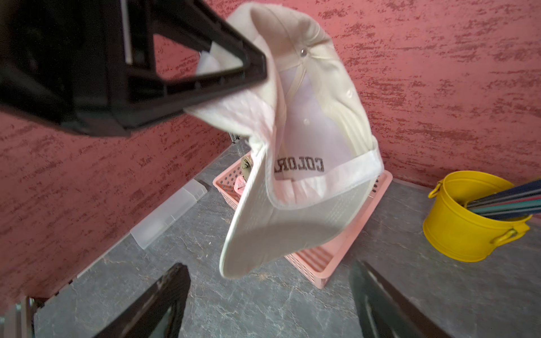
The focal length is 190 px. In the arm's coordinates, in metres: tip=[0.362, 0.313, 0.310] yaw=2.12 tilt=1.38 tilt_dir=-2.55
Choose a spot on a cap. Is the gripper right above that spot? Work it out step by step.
Cap: pixel (307, 131)
Where the gripper would land: below the image
Gap right in the image ≈ 0.038 m
Gap up in the image ≈ 0.118 m
Image right, in the arm's axes = (cos(yaw), sin(yaw)) = (cos(2.12), sin(2.12)) = (-0.522, 0.853)
Image up, in the arm's axes = (-sin(yaw), cos(yaw)) = (-0.853, -0.522)
Move = gap right · image right + gap up · image up = 0.038 · (-0.522, 0.853) + 0.118 · (-0.853, -0.522) = (-0.120, -0.029) m
Target = tip + move = (0.362, 0.313) + (-0.120, -0.029) = (0.242, 0.284) m
Distance to move = √((-0.120)² + (-0.029)²) = 0.123 m
Lined up (within 0.02 m)? 0.123 ≥ 0.02, so no
